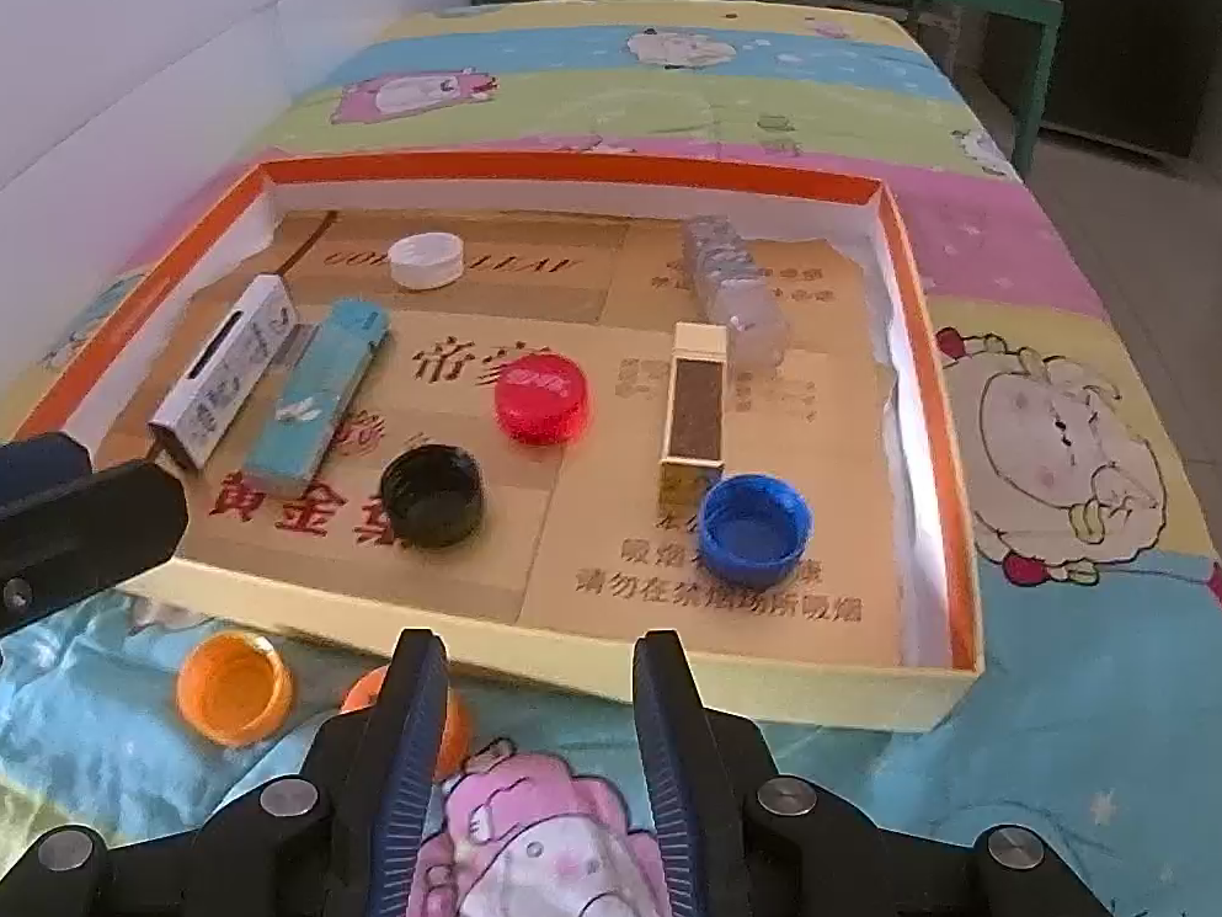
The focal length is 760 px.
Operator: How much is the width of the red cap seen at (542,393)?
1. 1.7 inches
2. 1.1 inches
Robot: 2.
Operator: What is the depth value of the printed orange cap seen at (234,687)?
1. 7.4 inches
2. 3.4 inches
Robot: 1.
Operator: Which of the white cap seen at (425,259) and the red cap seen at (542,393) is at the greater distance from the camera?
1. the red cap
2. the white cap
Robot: 2.
